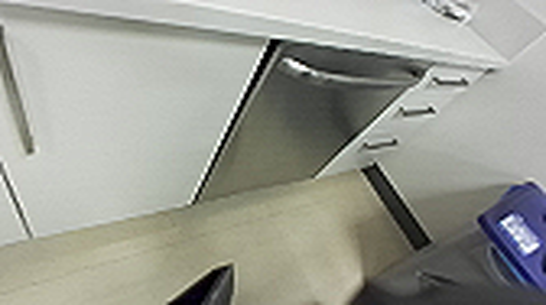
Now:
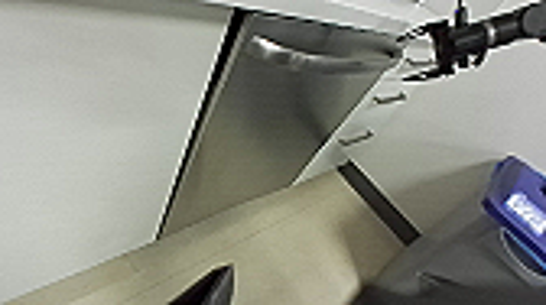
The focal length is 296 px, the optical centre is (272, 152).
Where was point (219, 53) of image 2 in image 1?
[258, 65]
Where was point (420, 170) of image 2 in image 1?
[441, 182]
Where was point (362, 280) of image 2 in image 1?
[365, 274]
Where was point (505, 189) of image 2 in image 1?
[504, 210]
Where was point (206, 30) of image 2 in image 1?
[250, 51]
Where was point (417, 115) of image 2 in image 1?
[446, 129]
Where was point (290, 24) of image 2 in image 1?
[317, 49]
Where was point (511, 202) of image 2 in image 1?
[506, 222]
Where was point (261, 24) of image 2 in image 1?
[292, 49]
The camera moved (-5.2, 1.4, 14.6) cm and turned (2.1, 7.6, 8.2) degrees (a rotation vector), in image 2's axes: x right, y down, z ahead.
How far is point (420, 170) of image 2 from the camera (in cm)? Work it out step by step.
Same point in image 1: (441, 182)
Lens distortion: small
Without the rotation = (441, 182) rotated by (-2.1, -7.6, -8.2) degrees = (396, 170)
Parallax in x = 396 - 420 = -24 px
Pixels from centre = 396 - 272 = 124 px
Depth = (focal length * move right - pixels from centre * move ahead) / parallax = (296 * (-5.2) - 124 * 14.6) / (-24) = (-1539.2 - 1810.4) / (-24) = -3349.6 / (-24) = 139.6 cm
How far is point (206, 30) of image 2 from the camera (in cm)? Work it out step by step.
Same point in image 1: (250, 51)
Lens distortion: small
Without the rotation = (250, 51) rotated by (-2.1, -7.6, -8.2) degrees = (197, 68)
Parallax in y = 68 - 30 = 38 px
Pixels from centre = 68 - 152 = -84 px
Depth = (focal length * move down - pixels from centre * move ahead) / parallax = (296 * 1.4 - (-84) * 14.6) / 38 = (414.4 - (-1226.4)) / 38 = 1640.8 / 38 = 43.2 cm
